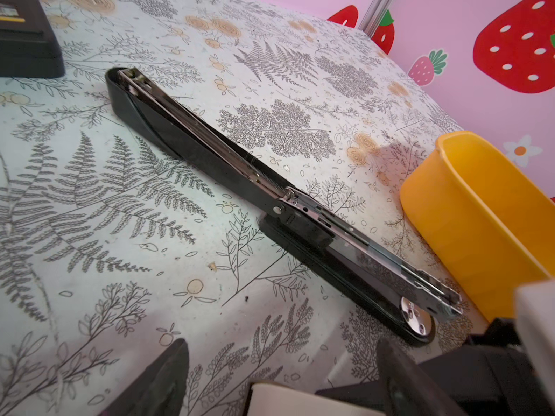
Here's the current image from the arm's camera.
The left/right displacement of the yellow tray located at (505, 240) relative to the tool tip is 17.1cm to the right.
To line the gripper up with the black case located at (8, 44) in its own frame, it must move 11.2cm up.
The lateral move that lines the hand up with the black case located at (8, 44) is 16.7cm to the left.
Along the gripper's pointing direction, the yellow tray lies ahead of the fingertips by 8.9cm.
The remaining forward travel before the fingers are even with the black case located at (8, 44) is 11.4cm.
